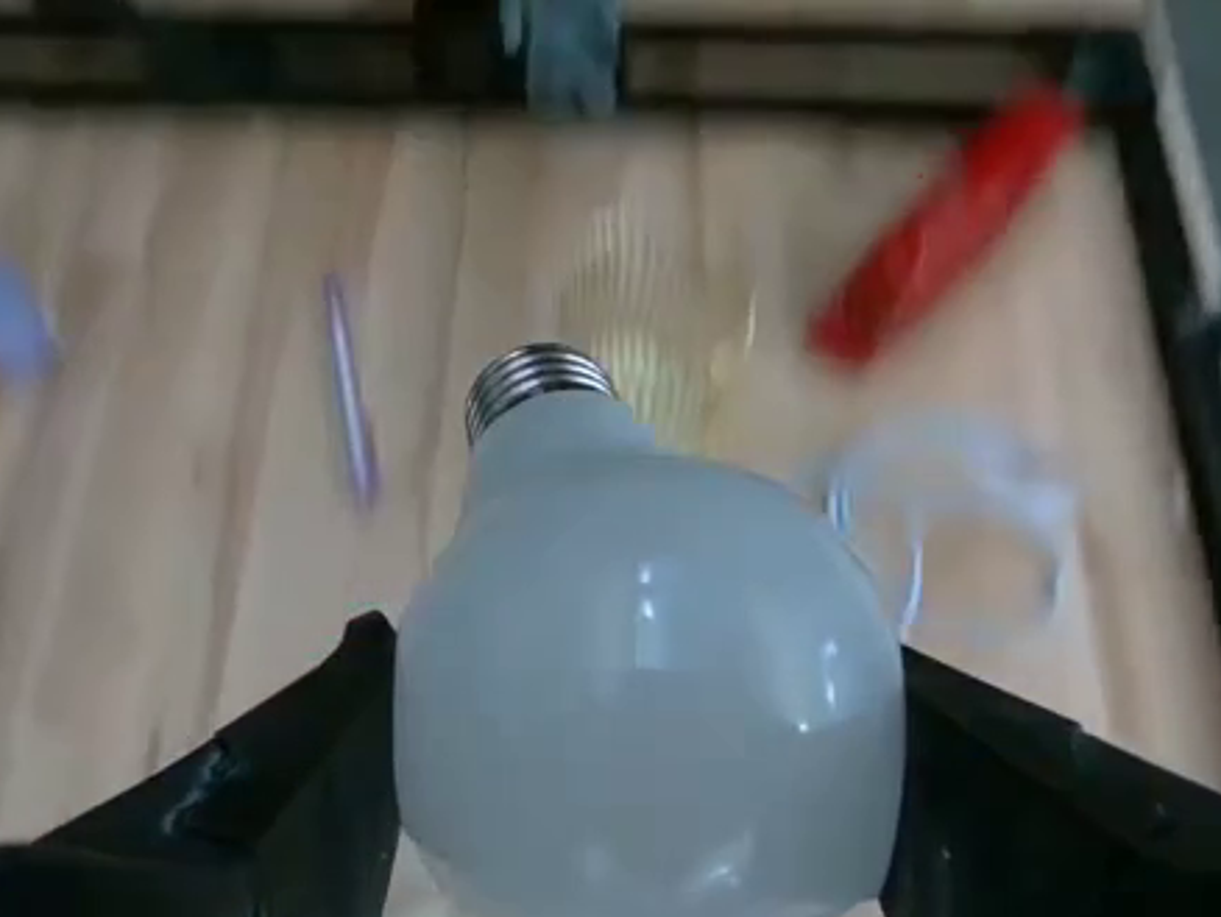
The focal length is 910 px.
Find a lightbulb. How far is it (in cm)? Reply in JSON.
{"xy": [645, 709], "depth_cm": 8.3}
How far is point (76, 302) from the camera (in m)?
0.485
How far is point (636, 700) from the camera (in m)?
0.083
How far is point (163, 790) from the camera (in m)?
0.065
